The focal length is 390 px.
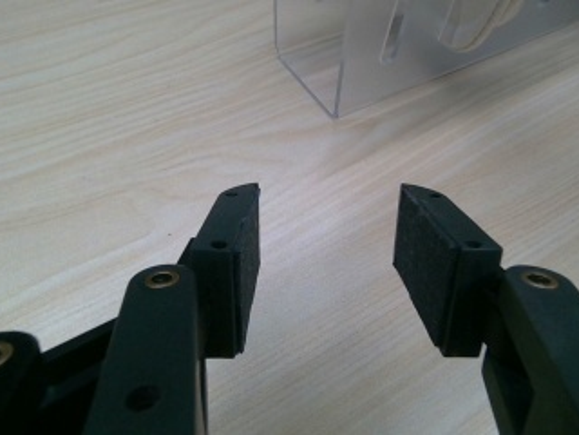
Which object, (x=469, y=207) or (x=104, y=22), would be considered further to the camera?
(x=104, y=22)

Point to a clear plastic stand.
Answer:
[346, 55]

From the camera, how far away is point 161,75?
0.750 feet

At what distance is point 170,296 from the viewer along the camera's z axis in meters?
0.07

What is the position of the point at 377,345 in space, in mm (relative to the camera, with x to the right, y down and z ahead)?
(33, 48, 146)

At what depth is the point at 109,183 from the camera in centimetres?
18.6

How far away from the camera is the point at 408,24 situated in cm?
18.1

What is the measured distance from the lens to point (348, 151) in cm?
19.9

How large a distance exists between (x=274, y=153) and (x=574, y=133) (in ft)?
0.54

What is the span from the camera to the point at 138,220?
6.90 inches

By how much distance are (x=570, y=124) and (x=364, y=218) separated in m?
0.14

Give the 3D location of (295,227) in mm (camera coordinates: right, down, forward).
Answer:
(3, 4, 174)

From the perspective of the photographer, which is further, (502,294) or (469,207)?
(469,207)

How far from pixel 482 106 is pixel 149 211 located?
0.616 feet

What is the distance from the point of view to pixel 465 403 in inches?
5.32

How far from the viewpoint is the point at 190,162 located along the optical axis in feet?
0.64

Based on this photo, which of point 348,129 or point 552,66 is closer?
point 348,129

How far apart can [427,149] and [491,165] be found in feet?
0.11
